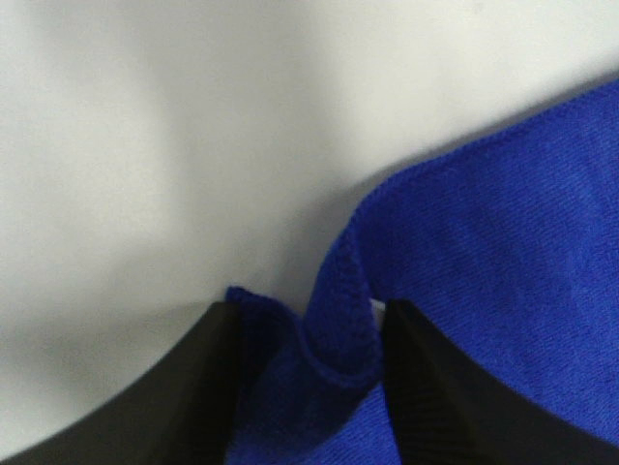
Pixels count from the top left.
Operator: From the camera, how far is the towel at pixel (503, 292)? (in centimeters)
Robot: 12.9 cm
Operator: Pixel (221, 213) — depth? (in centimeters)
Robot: 11.1 cm
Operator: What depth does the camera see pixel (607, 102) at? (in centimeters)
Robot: 12.6 cm
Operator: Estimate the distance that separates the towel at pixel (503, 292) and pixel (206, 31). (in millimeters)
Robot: 99 mm
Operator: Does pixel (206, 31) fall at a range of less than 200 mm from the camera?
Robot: yes
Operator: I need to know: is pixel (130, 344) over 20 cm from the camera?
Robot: no
